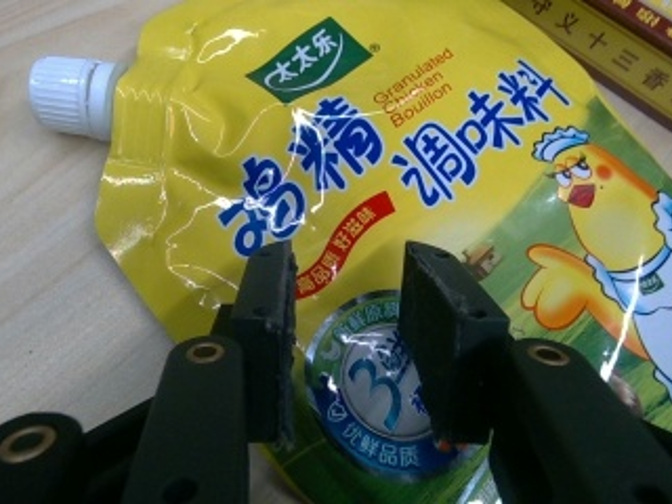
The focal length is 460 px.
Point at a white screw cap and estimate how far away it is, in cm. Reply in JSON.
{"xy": [72, 95], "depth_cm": 12.3}
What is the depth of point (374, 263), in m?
0.114
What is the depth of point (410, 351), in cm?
9.2
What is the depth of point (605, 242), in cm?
11.5
